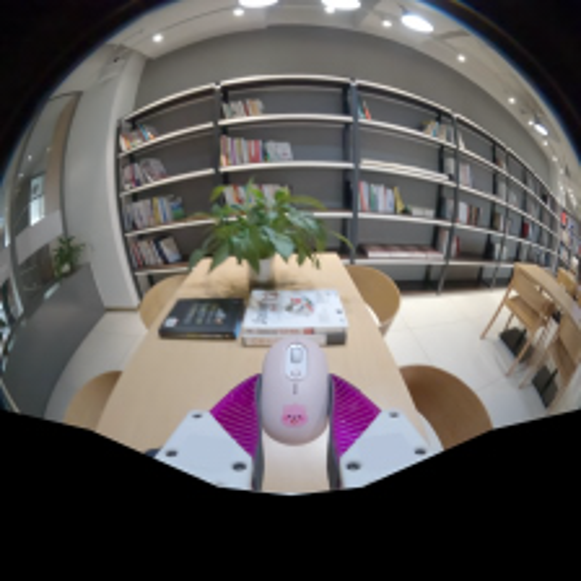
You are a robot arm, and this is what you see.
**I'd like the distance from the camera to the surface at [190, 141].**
166.2 cm

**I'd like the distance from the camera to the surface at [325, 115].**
137.3 cm

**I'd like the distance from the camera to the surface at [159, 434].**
31.9 cm

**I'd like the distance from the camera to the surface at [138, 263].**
205.5 cm

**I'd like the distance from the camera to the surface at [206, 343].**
57.4 cm

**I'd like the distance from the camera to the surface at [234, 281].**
90.0 cm

